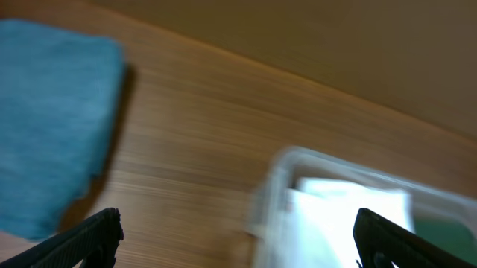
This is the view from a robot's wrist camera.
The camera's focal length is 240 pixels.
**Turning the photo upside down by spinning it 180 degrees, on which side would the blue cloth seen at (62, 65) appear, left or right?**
right

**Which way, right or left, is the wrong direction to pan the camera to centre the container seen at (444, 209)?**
left

